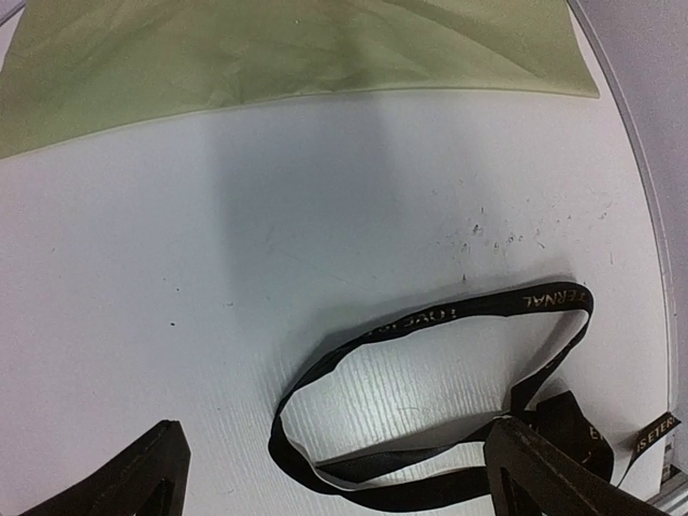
The green sheet at (x=94, y=65) lies to the gripper's left.
The TCP must translate sideways to align with the black ribbon at (x=557, y=418), by 15.2 cm right.
In the tool frame, the green sheet at (x=94, y=65)'s up/down displacement from the approach line is 12.8 cm up.
